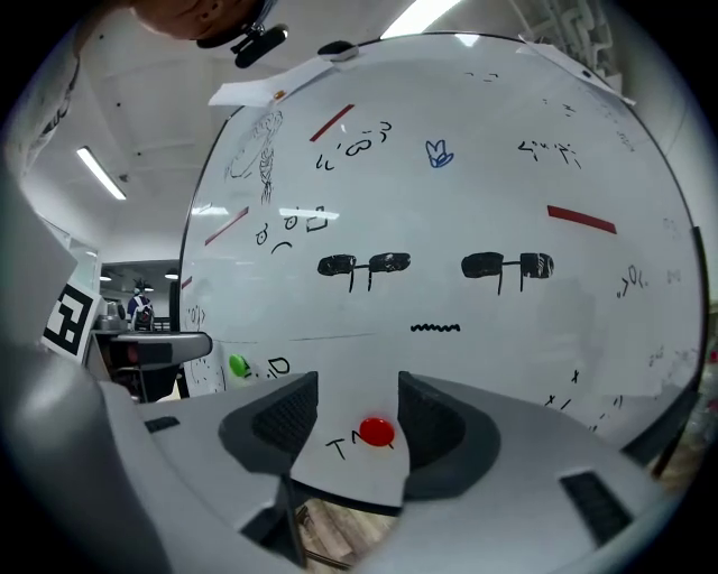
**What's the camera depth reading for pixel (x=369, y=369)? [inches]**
That's 5.1 in.

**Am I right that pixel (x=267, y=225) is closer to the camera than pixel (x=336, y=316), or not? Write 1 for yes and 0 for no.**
0

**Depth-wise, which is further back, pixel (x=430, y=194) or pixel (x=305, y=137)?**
Pixel (x=305, y=137) is deeper.

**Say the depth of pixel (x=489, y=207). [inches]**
4.2 in from the camera.

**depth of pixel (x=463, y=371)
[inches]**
4.2 in.

